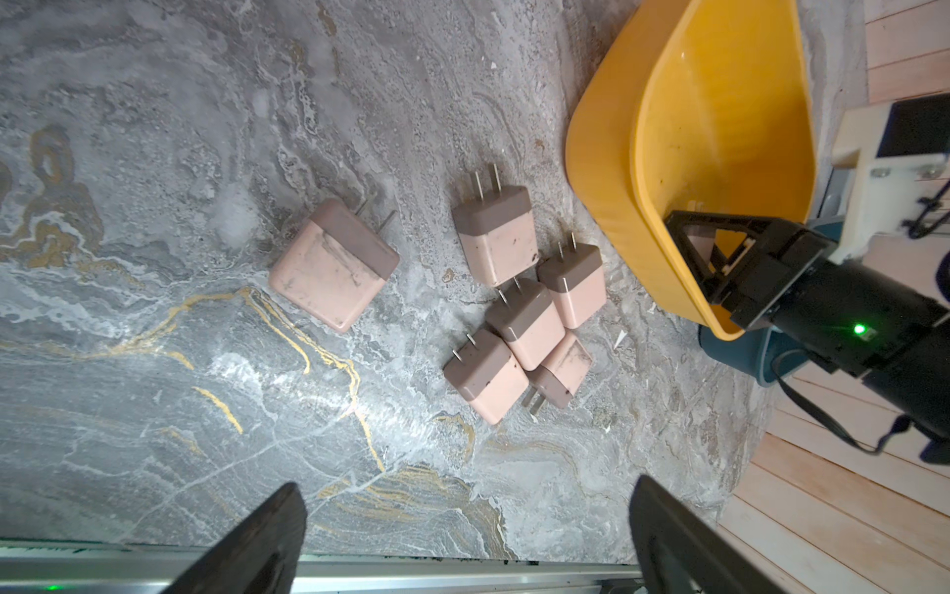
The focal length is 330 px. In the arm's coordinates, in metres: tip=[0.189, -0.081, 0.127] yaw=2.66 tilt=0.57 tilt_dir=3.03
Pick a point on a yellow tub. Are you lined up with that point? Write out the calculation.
Yellow tub: pixel (690, 128)
Going straight down, the gripper lands at: (364, 349)
Gap right in the picture ~ 0.275 m
Gap up in the picture ~ 0.132 m
Picture right, in the arm's axes = (cos(yaw), sin(yaw)) = (cos(2.66), sin(2.66)) = (-0.886, 0.463)
Picture up, in the arm's axes = (-sin(yaw), cos(yaw)) = (-0.463, -0.886)
Move = gap right * picture right + gap up * picture up = 0.275 * (-0.886, 0.463) + 0.132 * (-0.463, -0.886) = (-0.305, 0.010) m
New position = tip + move = (0.189, -0.081) + (-0.305, 0.010) = (-0.116, -0.071) m
Distance to move = sqrt((-0.305)**2 + 0.010**2) = 0.305 m
Lined up (within 0.02 m)? 0.305 >= 0.02, so no
